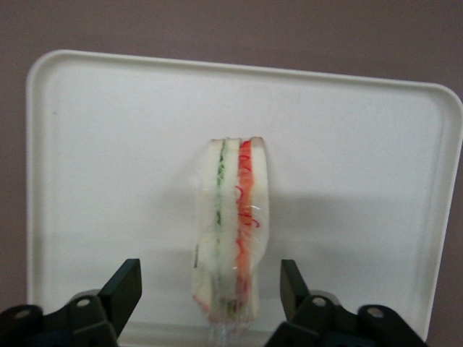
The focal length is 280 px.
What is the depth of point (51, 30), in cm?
24.2
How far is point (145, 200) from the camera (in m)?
0.259
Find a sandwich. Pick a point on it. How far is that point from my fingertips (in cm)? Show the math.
Where the fingertips would meet: pixel (212, 267), depth ≈ 16.3 cm
Sandwich: pixel (230, 232), depth ≈ 19.7 cm
Ahead = object depth − fingertip depth = 19.7 − 16.3 = 3.4 cm
Right of the fingertips ≈ 1.0 cm
Down from the fingertips ≈ -1.4 cm
Straight-line distance = √(ahead² + right² + down²) = √(3.4² + 1.0² + (-1.4)²) = 3.8 cm
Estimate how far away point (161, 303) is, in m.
0.271
